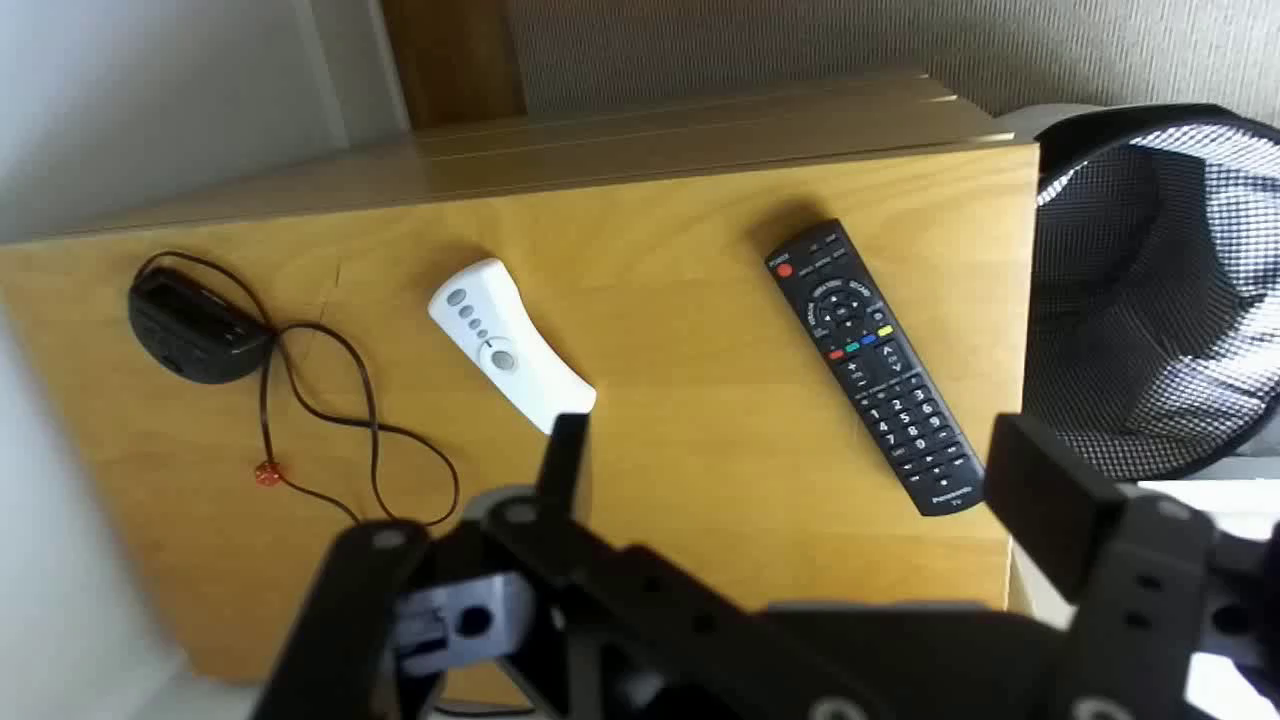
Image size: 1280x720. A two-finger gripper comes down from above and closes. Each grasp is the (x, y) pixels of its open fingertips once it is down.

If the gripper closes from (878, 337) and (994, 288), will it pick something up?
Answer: No

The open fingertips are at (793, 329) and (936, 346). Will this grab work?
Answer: Yes

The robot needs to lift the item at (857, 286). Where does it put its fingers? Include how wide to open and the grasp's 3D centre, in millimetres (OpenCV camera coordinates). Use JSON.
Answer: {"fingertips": [[832, 394], [936, 347]], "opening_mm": 71, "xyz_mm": [152, 5, 470]}

